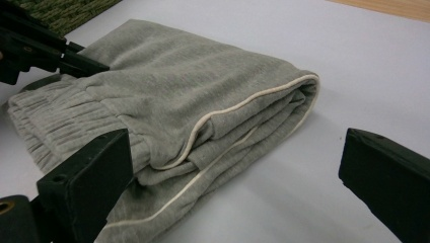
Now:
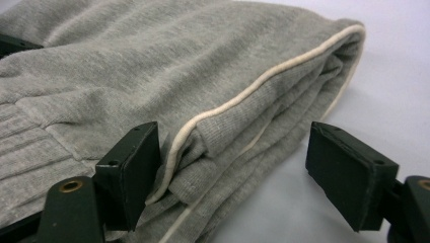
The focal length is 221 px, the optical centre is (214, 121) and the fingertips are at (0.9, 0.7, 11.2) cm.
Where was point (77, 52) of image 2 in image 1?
[140, 74]
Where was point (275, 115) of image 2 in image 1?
[259, 124]
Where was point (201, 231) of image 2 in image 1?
[205, 189]
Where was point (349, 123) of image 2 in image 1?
[313, 137]
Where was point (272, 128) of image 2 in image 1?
[257, 132]
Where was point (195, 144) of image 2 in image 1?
[207, 130]
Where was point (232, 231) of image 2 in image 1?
[225, 194]
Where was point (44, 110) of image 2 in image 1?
[117, 106]
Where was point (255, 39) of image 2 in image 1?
[252, 76]
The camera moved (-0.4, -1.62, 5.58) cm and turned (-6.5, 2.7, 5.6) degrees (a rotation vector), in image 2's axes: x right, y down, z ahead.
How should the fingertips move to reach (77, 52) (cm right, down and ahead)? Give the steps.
Same point in image 1: (140, 74)
Lens distortion: small
Without the rotation = (140, 74) rotated by (6.5, -2.7, -5.6) degrees = (120, 54)
Parallax in x = 120 − 77 = 43 px
Pixels from centre = 120 − 214 = -94 px
Depth = (focal length × move right − pixels from centre × move ahead) / parallax = (221 × (-0.4) − (-94) × 5.58) / 43 = (-88.4 − (-524.52)) / 43 = 436.12 / 43 = 10.1 cm
Right of the camera = (x − centre x) × depth / focal length = (77 − 214) × 10.1 / 221 = -6.3 cm
Down from the camera = (y − centre y) × depth / focal length = (52 − 121) × 10.1 / 221 = -3.2 cm
Offset = (right, down, depth) − fingertips = (-6.3, -3.2, 10.1) − (0.9, 0.7, 11.2) = (-7.2, -3.9, -1.1) cm
Is that point where the fingertips would close? no
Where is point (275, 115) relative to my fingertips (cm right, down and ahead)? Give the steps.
Same point in image 1: (259, 124)
Lens distortion: small
Without the rotation = (259, 124) rotated by (6.5, -2.7, -5.6) degrees = (247, 95)
Parallax in x = 247 − 275 = -28 px
Pixels from centre = 247 − 214 = 33 px
Depth = (focal length × move right − pixels from centre × move ahead) / parallax = (221 × (-0.4) − 33 × 5.58) / (-28) = (-88.4 − 184.14) / (-28) = -272.54 / (-28) = 9.7 cm
Right of the camera = (x − centre x) × depth / focal length = (275 − 214) × 9.7 / 221 = 2.7 cm
Down from the camera = (y − centre y) × depth / focal length = (115 − 121) × 9.7 / 221 = -0.3 cm
Offset = (right, down, depth) − fingertips = (2.7, -0.3, 9.7) − (0.9, 0.7, 11.2) = (1.8, -1.0, -1.5) cm
Is that point where the fingertips would close? maybe
